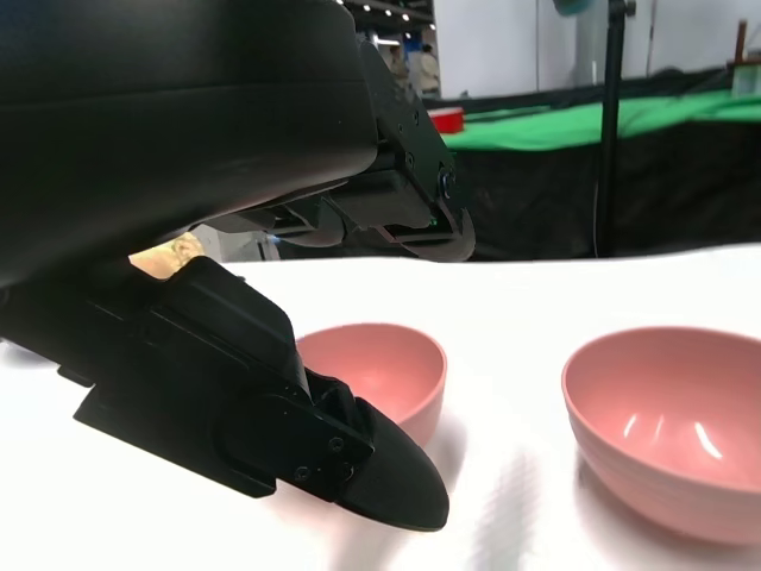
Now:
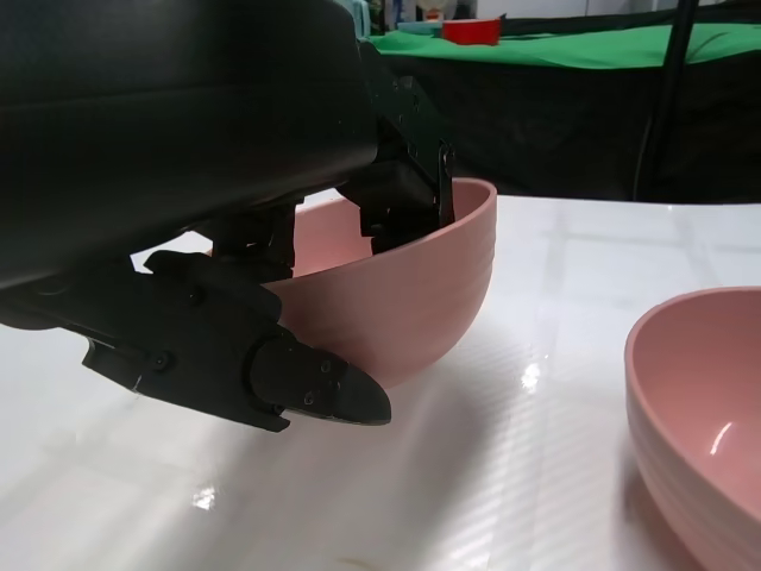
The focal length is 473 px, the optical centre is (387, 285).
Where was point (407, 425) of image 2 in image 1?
[430, 445]
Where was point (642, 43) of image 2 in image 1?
[581, 122]
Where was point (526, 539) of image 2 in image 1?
[516, 504]
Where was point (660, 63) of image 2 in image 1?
[598, 138]
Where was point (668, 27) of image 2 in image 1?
[600, 106]
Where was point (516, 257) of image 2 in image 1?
[495, 315]
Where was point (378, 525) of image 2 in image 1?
hidden
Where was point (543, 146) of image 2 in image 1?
[512, 211]
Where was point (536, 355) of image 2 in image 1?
[516, 387]
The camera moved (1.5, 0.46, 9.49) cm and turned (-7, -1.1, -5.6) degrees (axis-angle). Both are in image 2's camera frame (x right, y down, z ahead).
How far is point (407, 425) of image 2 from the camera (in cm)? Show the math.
In image 1: (430, 445)
Lens distortion: small
Without the rotation = (430, 445) rotated by (7, 1.1, 5.6) degrees = (425, 387)
Parallax in y = 387 - 425 = -38 px
Pixels from centre = 387 - 285 = 102 px
Depth = (focal length * move down - pixels from centre * move ahead) / parallax = (473 * 0.46 - 102 * 9.49) / (-38) = (217.58 - 967.98) / (-38) = -750.4 / (-38) = 19.7 cm
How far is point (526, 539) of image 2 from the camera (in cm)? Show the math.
In image 1: (516, 504)
Lens distortion: small
Without the rotation = (516, 504) rotated by (7, 1.1, 5.6) degrees = (501, 449)
Parallax in y = 449 - 539 = -90 px
Pixels from centre = 449 - 285 = 164 px
Depth = (focal length * move down - pixels from centre * move ahead) / parallax = (473 * 0.46 - 164 * 9.49) / (-90) = (217.58 - 1556.36) / (-90) = -1338.78 / (-90) = 14.9 cm
